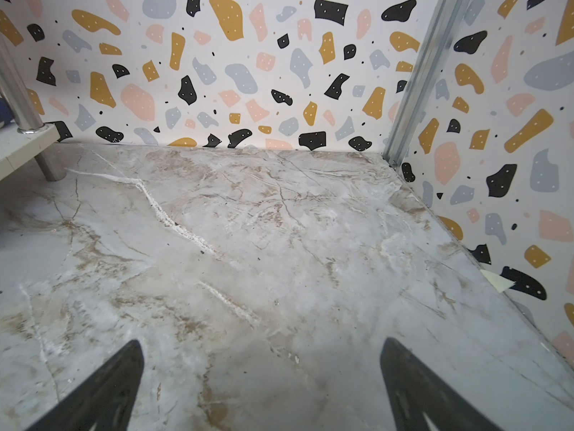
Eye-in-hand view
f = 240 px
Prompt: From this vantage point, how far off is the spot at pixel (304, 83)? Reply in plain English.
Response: Roughly 44 cm from the viewpoint.

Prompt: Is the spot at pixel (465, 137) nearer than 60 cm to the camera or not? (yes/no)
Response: yes

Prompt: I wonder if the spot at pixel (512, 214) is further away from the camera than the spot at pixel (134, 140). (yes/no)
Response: no

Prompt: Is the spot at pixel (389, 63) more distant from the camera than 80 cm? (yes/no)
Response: no

